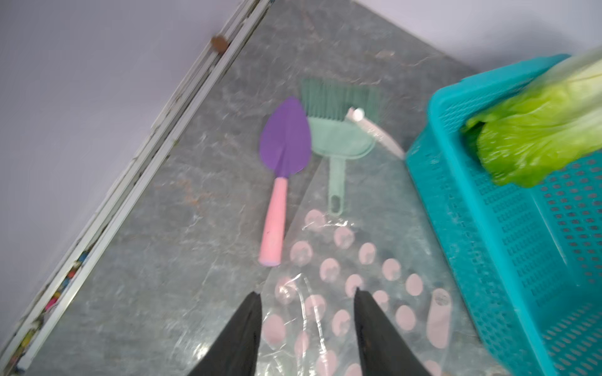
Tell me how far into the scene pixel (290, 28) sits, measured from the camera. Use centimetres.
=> Depth: 34.5 cm.
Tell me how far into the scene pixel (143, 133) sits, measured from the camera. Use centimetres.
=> Depth: 30.5 cm.
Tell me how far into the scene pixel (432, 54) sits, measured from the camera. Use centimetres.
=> Depth: 38.1 cm.
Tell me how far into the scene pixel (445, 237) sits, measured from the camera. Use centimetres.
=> Depth: 27.6 cm.
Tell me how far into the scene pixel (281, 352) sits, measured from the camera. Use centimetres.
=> Depth: 24.6 cm.
